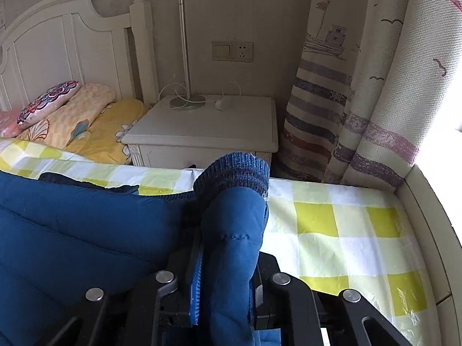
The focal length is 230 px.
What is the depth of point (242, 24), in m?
0.782
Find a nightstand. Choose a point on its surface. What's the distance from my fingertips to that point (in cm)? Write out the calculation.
Where the fingertips would meet: at (226, 241), depth ≈ 12.9 cm
Nightstand: at (167, 137), depth ≈ 72.9 cm
Forward = object depth − fingertip depth = 72.9 − 12.9 = 60.0 cm
Right of the fingertips ≈ -18.7 cm
Down from the fingertips ≈ -17.1 cm
Total distance = √(forward² + right² + down²) = √(60.0² + (-18.7)² + (-17.1)²) = 65.1 cm
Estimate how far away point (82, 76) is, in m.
0.963
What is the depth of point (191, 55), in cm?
89.7
